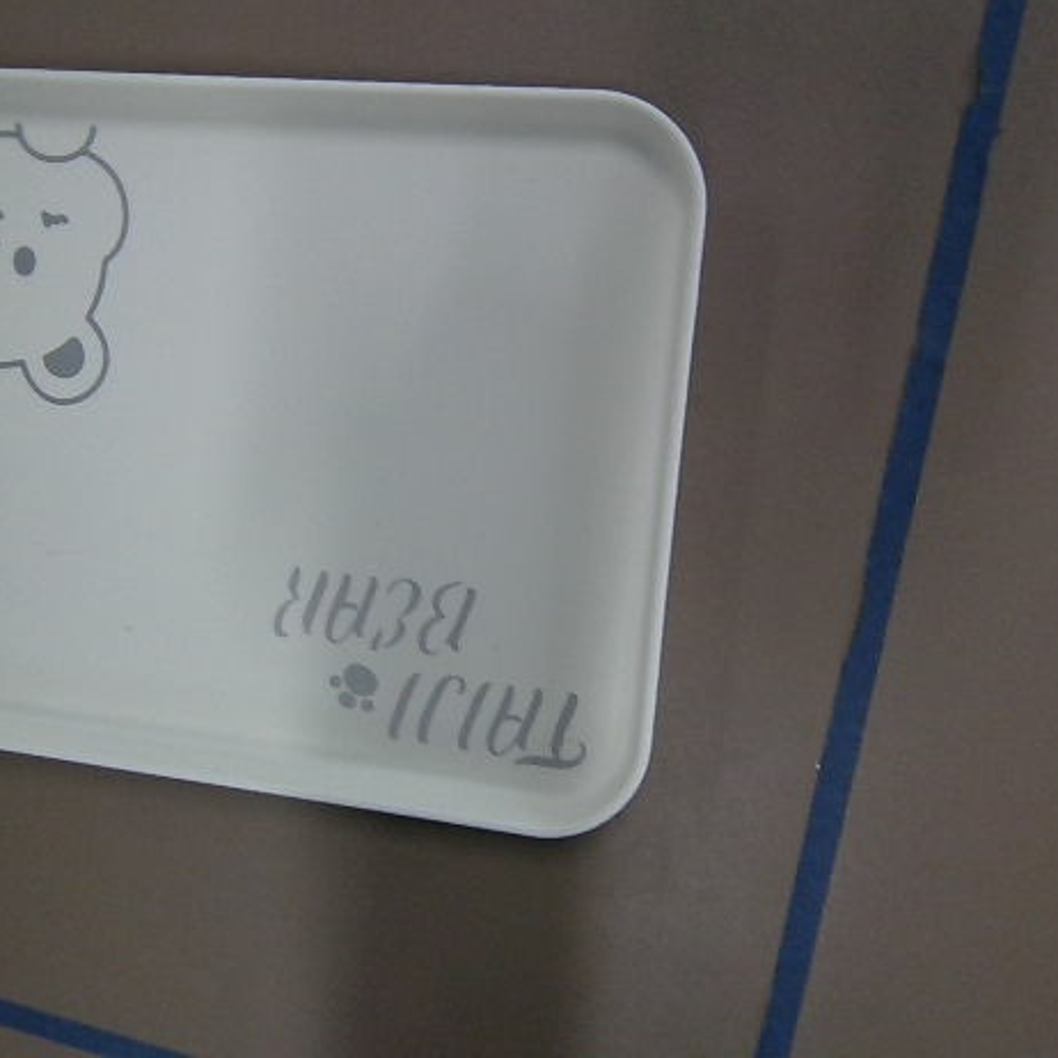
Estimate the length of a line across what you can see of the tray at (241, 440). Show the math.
Real size ~ 22.5 cm
Opposite edges: (209, 781), (239, 79)
Size in pixels = sqrt((239 - 209)**2 + (781 - 79)**2) = 703 px
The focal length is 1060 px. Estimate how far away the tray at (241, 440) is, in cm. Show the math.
Depth = focal length * real size / size in pixels = 1060 * 22.5 / 703 = 33.9 cm
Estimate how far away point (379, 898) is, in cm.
35.0
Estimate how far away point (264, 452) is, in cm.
34.2
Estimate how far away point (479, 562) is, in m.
0.332
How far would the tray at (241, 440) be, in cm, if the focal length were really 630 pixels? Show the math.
Depth = focal length * real size / size in pixels = 630 * 22.5 / 703 = 20.2 cm
